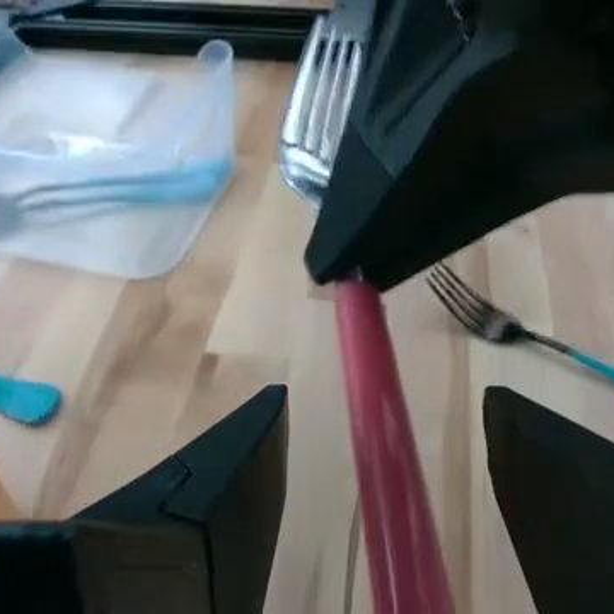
If the left and right halves of the photo were swapped, would the red handle end up in the right half?
no
If the robot shifts sideways to the camera's left, does it go away from or toward the red handle?
away from
